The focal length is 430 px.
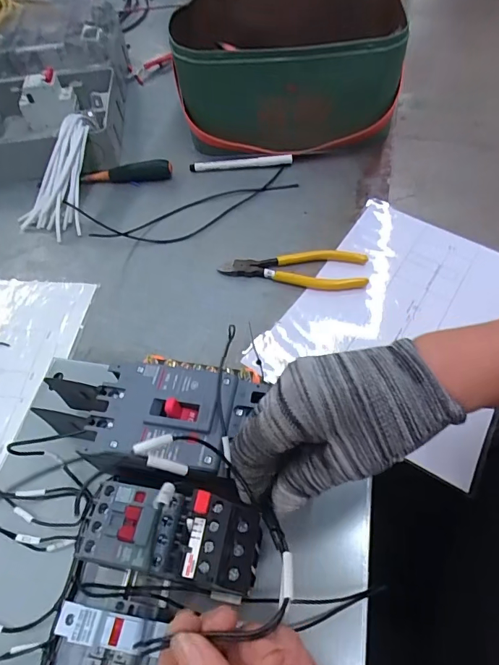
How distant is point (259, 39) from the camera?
0.676 meters

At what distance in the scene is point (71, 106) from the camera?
63.1 cm

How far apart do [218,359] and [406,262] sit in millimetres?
241

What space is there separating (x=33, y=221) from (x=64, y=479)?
35.4cm

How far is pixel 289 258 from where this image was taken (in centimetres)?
49.2

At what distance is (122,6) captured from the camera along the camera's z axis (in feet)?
2.872

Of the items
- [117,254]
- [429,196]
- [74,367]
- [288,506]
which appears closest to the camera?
[288,506]

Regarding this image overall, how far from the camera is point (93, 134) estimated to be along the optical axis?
565 mm

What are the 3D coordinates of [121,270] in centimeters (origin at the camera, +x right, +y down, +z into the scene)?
(-14.8, -7.2, 50.2)

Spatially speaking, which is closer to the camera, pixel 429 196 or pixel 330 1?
pixel 330 1

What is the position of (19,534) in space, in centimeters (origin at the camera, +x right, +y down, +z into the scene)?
(-17.8, 15.6, 33.5)

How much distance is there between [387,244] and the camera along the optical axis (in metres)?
0.511

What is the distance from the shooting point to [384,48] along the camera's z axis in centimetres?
51.8

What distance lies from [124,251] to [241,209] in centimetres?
15.4

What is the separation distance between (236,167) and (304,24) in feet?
0.867

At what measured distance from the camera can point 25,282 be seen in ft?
1.640

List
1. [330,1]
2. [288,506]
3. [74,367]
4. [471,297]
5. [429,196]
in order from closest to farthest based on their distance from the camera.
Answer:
[288,506], [74,367], [471,297], [330,1], [429,196]

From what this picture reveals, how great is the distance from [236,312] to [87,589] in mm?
276

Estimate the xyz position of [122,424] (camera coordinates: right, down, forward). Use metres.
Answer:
(-0.095, 0.069, 0.323)

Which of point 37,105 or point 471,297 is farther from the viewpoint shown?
point 37,105

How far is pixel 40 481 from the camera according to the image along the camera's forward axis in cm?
35.4

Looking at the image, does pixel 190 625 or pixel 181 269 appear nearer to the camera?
pixel 190 625

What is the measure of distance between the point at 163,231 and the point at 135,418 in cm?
28.5
